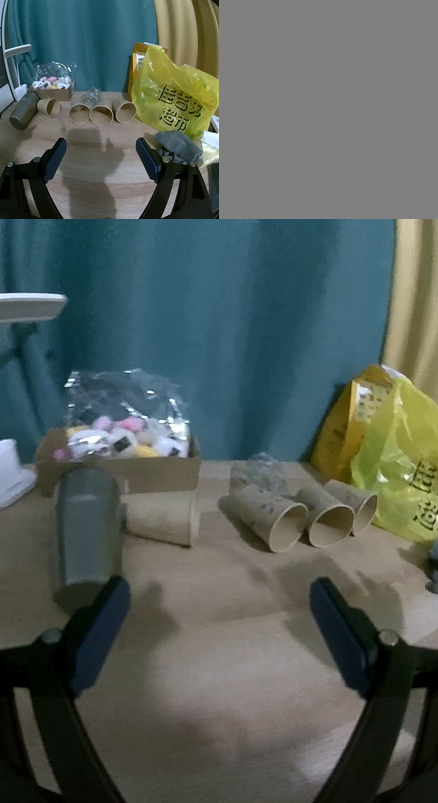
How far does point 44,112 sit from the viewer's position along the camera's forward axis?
34.2 centimetres

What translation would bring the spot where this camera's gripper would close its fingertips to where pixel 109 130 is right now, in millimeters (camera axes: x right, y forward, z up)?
(8, 192, -27)

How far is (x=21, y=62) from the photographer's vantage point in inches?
15.17

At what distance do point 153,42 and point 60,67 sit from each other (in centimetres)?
49.6

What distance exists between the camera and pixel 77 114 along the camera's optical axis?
0.37 meters

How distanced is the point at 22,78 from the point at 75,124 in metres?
0.50

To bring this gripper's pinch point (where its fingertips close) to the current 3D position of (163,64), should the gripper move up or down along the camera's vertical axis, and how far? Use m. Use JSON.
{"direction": "up", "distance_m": 0.163}

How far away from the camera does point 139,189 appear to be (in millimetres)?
168

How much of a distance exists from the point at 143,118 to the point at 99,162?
20.8 centimetres

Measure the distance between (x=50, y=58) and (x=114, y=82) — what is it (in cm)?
37.7

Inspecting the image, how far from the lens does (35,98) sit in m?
0.35

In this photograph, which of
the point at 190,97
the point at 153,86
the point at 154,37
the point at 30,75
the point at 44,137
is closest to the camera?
the point at 190,97

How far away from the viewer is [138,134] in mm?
305

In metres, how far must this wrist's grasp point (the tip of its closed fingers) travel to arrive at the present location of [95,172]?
0.13

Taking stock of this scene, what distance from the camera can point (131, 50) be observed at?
43.0 cm

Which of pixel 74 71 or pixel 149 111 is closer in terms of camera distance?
pixel 149 111

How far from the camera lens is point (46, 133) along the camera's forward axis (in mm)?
287

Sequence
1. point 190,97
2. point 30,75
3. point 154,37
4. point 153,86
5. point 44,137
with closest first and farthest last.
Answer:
point 190,97 < point 44,137 < point 153,86 < point 154,37 < point 30,75

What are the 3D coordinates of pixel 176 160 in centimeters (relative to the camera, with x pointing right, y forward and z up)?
(16.0, 18.5, -11.7)

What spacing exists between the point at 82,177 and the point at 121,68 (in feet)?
1.56

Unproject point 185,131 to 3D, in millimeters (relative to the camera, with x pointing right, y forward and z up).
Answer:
(235, 252, -68)

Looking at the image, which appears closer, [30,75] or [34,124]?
[34,124]

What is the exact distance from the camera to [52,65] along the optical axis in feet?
1.48

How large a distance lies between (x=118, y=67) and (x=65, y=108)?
314 mm

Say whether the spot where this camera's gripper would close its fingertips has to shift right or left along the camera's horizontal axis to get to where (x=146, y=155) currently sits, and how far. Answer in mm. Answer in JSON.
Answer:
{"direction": "right", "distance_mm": 43}

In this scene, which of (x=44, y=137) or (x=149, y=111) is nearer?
(x=44, y=137)

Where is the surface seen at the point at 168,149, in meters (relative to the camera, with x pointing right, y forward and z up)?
(0.146, 0.211, -0.097)
